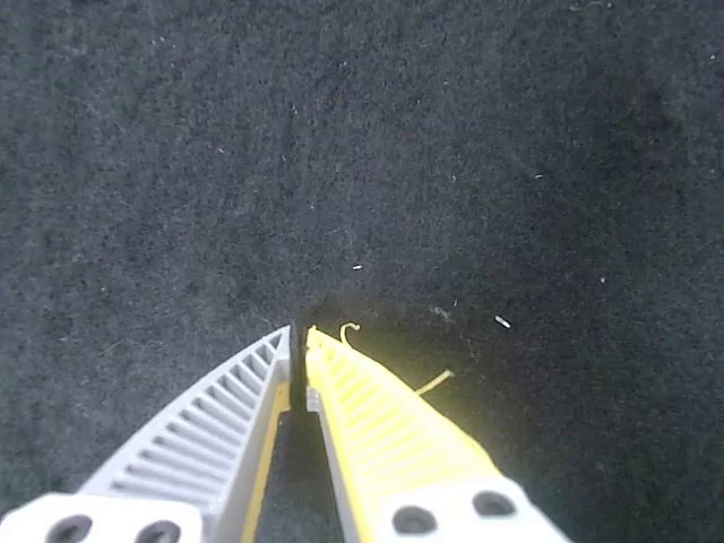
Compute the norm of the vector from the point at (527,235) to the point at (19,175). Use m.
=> Looks like 0.133 m.
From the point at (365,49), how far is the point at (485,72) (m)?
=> Close to 0.033 m.
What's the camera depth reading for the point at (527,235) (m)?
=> Around 0.136 m.
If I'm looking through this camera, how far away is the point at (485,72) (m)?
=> 0.138 m.
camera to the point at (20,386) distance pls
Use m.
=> I'd estimate 0.130 m.
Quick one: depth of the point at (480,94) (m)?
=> Close to 0.138 m.
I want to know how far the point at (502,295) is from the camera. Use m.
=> The point at (502,295) sits about 0.135 m away.
